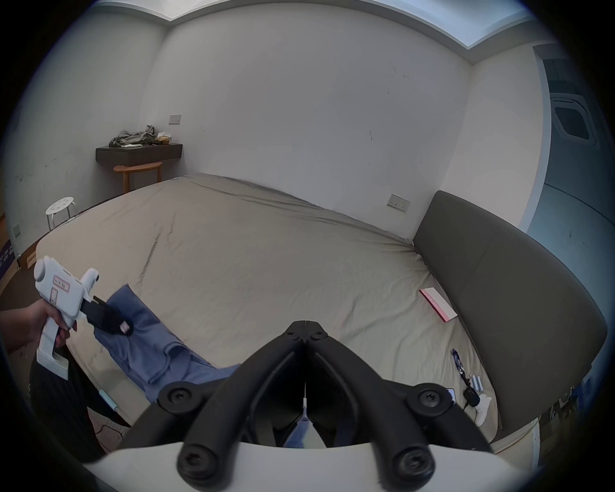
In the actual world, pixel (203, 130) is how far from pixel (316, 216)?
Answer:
51.1 inches
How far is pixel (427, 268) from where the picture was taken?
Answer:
40.4 inches
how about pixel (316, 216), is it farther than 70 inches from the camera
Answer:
No
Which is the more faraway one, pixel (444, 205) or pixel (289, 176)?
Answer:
Pixel (289, 176)
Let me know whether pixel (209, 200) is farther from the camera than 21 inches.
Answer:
Yes
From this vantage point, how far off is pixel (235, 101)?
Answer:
43.1 inches
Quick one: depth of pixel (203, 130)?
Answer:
48.5 inches
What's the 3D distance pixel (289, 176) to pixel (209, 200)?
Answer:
25.7 inches
